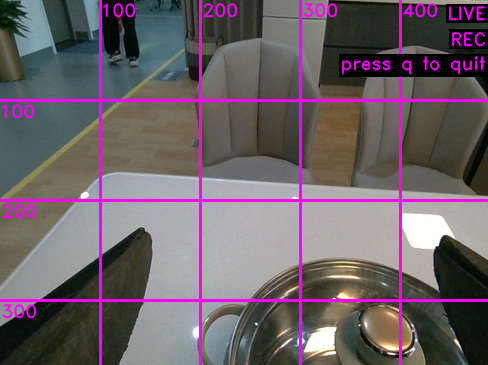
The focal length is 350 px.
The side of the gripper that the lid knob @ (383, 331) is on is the right.
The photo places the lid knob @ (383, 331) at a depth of 0.27 m.
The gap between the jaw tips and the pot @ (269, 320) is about 0.29 m.
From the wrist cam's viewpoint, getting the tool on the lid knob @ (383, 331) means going down.
